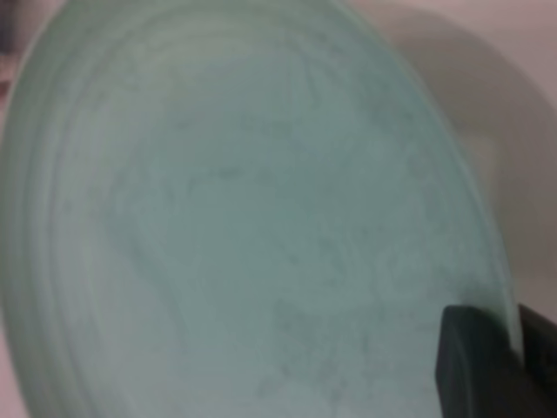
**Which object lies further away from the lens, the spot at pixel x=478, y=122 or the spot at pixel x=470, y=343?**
spot at pixel x=478, y=122

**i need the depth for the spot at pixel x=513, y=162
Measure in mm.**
151

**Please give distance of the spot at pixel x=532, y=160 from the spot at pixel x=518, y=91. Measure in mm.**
20

